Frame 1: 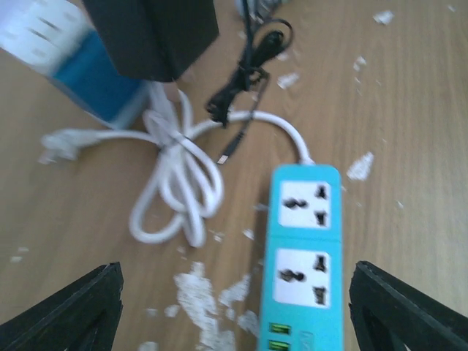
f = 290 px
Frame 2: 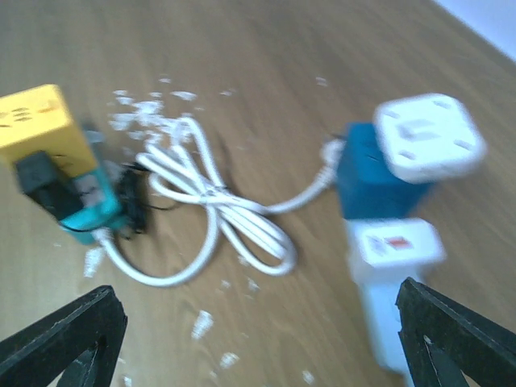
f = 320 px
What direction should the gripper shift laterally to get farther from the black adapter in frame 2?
Right.
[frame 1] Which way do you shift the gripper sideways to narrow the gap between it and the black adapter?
Left.
